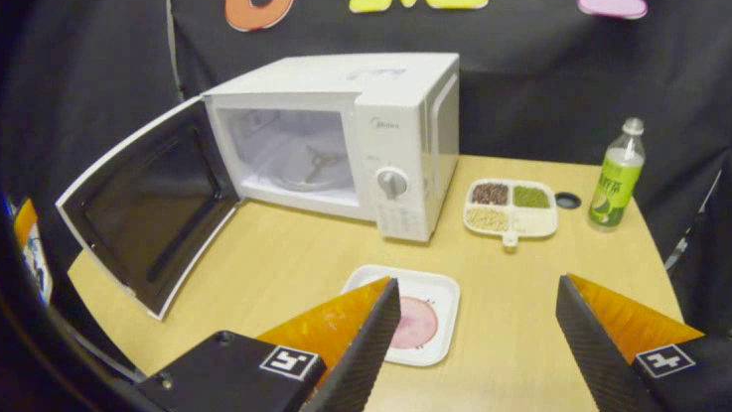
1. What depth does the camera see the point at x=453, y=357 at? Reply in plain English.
The distance from the camera to the point at x=453, y=357 is 329mm.
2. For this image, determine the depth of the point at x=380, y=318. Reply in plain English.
Measured from the camera, the point at x=380, y=318 is 123mm away.
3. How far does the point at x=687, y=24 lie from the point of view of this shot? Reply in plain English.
From where the picture was taken, the point at x=687, y=24 is about 310mm away.
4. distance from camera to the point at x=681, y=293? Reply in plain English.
The point at x=681, y=293 lies at roughly 620mm from the camera.
